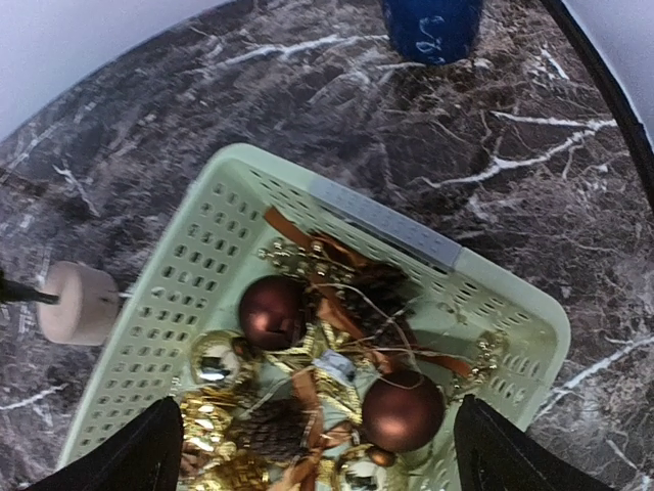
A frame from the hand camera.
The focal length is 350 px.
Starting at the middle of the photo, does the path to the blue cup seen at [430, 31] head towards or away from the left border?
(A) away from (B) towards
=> A
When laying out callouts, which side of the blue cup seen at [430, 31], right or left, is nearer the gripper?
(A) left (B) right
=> A
